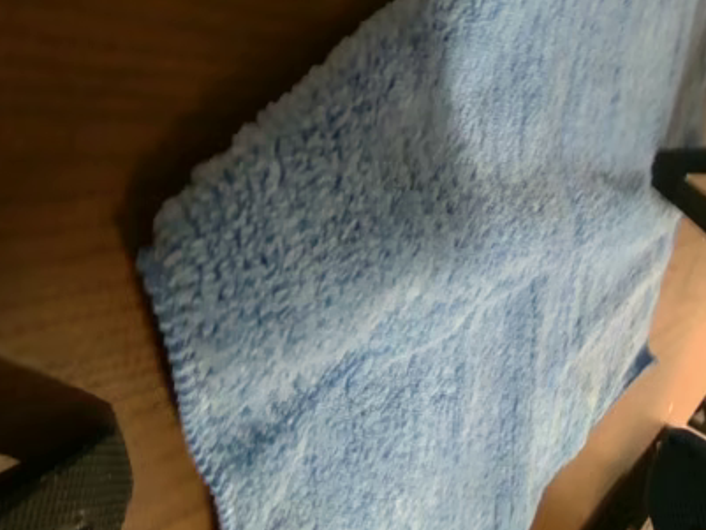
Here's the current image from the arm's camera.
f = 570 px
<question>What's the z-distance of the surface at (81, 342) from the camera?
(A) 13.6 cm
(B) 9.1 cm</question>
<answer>B</answer>
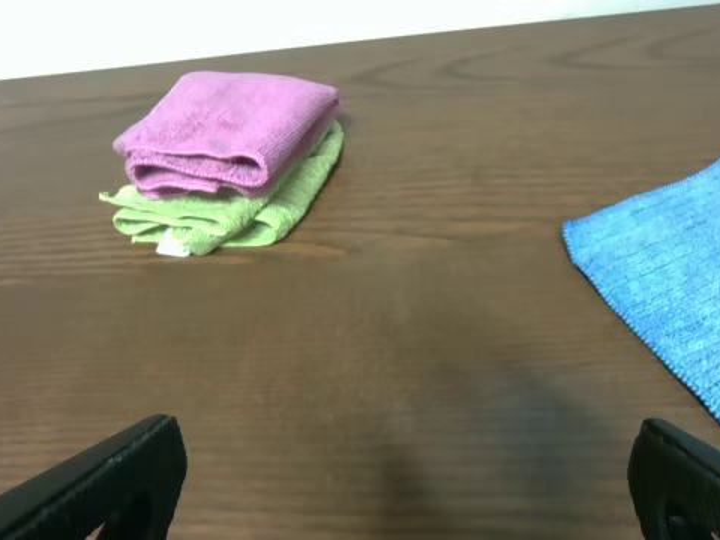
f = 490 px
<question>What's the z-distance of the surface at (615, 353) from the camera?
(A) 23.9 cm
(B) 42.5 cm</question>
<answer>A</answer>
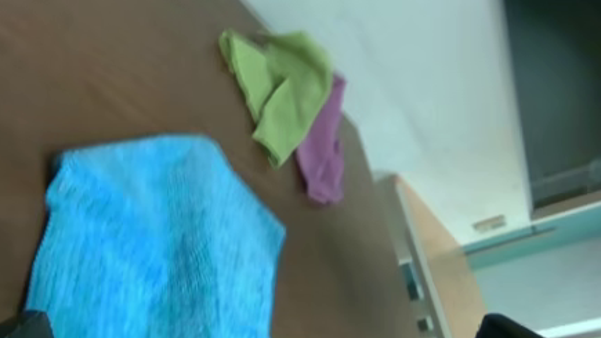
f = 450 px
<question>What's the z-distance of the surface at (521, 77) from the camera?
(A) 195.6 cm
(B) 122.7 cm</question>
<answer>B</answer>
